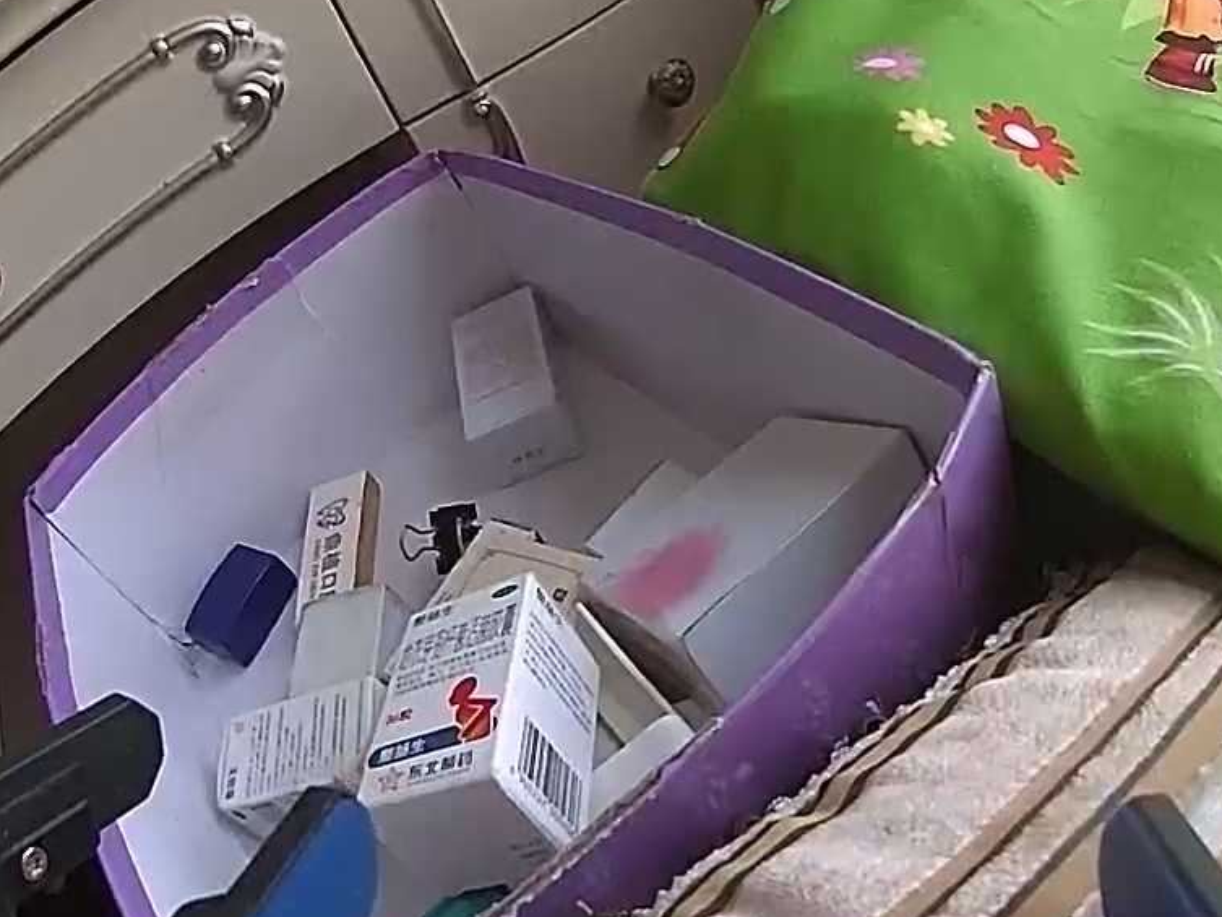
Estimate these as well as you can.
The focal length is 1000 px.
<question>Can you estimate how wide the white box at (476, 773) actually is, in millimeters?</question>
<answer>52 mm</answer>
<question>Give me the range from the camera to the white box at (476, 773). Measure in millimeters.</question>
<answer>202 mm</answer>
